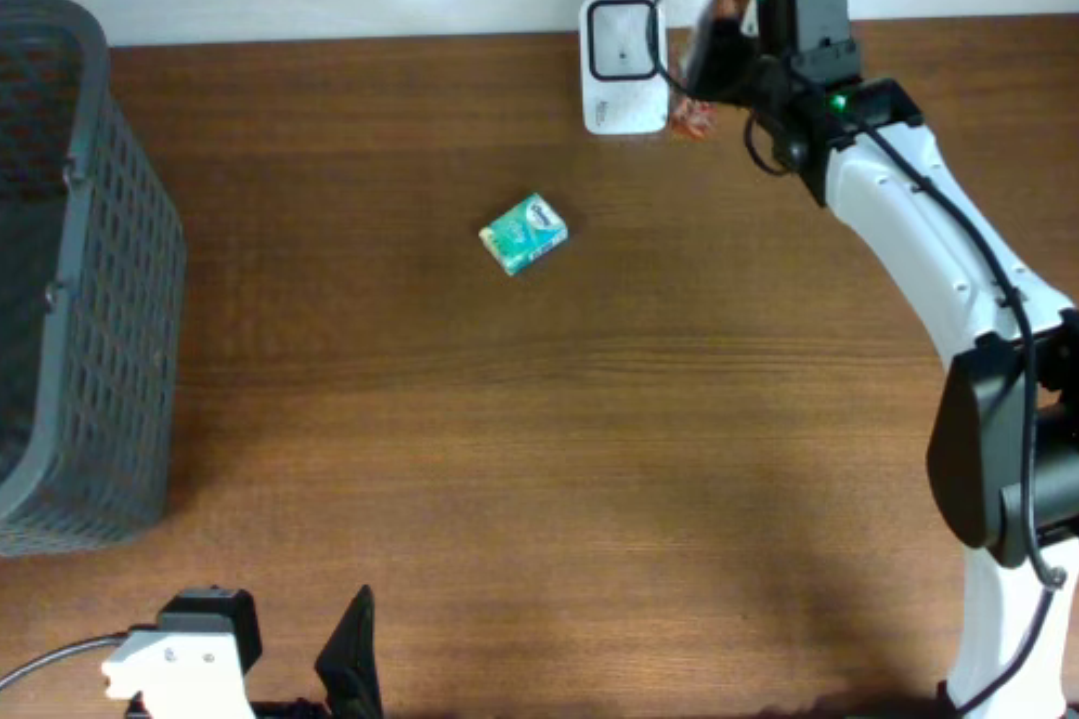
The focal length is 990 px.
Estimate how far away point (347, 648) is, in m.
0.543
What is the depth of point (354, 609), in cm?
58.1
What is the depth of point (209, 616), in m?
0.606
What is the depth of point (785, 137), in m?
0.647
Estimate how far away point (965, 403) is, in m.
0.500
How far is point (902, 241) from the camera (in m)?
0.572
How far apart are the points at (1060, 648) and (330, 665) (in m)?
0.440
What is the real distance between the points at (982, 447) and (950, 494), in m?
0.066
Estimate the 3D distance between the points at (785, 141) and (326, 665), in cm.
42.2
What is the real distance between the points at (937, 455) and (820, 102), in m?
0.240
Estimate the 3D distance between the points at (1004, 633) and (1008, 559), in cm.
8.4
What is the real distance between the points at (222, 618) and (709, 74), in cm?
52.4
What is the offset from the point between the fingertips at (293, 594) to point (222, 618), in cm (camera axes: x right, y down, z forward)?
-4.6, 1.6, 0.2
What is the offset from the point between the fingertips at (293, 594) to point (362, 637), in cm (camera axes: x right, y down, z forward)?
4.9, 2.0, -2.4
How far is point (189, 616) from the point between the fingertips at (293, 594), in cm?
6.0
